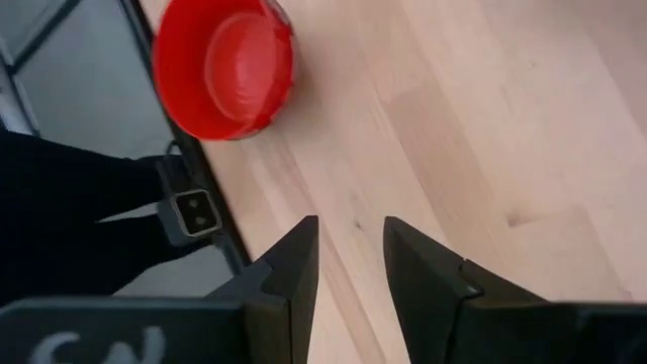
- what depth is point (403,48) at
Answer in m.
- Approximately 0.267 m.
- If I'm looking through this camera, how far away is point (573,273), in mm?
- Its depth is about 233 mm.
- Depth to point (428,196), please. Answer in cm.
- That's 27.2 cm.
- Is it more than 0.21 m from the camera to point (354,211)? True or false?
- true
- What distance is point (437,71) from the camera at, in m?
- Roughly 0.259 m from the viewpoint.
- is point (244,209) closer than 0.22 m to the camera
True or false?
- false
